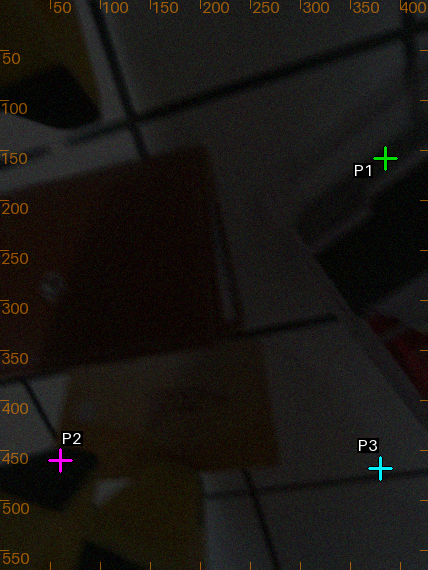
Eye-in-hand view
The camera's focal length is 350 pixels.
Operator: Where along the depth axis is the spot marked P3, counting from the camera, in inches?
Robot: about 7.3 inches
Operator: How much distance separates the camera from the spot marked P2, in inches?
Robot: about 3.5 inches
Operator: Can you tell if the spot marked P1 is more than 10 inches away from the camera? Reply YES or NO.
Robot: NO
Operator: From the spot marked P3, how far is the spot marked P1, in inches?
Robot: about 6.2 inches
